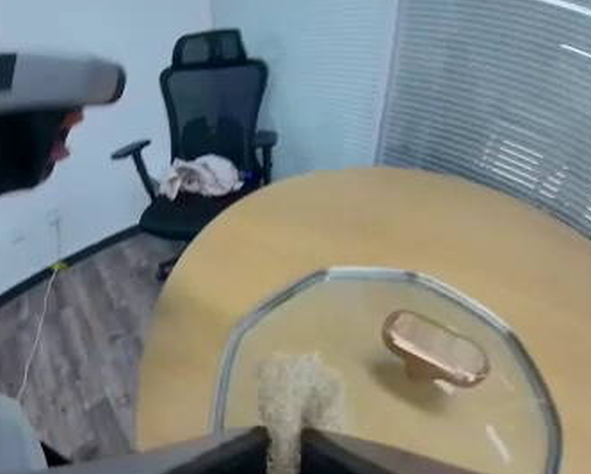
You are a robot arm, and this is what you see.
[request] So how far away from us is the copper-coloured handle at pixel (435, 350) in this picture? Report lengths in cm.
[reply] 15.0 centimeters
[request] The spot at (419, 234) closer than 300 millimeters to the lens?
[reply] no
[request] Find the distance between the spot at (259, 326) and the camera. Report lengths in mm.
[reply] 246 millimeters
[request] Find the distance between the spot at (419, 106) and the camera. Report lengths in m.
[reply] 0.872 meters
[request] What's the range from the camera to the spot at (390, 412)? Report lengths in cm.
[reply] 17.6 centimeters
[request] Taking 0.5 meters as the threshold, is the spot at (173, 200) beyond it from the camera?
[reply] yes
